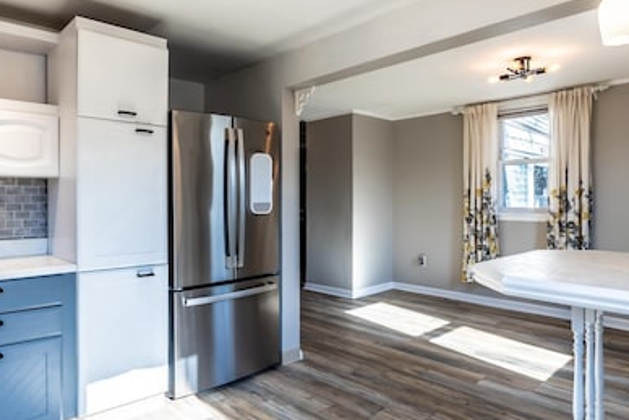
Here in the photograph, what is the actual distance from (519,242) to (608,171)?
3.63 ft

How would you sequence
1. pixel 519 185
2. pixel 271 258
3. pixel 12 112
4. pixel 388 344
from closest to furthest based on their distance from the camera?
pixel 12 112 < pixel 271 258 < pixel 388 344 < pixel 519 185

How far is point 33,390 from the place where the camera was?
2039 millimetres

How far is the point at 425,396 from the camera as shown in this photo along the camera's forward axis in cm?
279

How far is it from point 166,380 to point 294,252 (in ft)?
4.17

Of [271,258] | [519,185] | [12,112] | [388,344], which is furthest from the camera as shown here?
[519,185]

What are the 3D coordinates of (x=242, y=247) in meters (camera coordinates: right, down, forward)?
(-0.50, 0.25, 2.83)

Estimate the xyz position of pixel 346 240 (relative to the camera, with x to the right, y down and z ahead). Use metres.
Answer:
(0.38, 0.39, 5.45)

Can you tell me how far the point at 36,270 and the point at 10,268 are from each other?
14 centimetres

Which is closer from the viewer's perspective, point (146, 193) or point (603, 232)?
point (146, 193)

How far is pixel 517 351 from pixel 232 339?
7.81 ft

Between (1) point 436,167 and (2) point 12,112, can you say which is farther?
(1) point 436,167

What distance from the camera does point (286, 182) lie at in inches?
126

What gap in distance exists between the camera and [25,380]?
202 cm

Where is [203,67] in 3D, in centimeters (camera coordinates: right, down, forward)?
(-93, -118, 347)

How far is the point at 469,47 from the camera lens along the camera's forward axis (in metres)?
3.18

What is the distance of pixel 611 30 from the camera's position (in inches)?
54.7

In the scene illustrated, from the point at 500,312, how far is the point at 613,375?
64.9 inches

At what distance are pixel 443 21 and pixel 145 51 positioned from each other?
5.52 feet

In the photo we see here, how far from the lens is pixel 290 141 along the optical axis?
3252mm

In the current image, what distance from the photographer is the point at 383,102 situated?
505 centimetres

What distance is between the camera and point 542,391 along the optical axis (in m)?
2.88

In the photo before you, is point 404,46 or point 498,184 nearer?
point 404,46
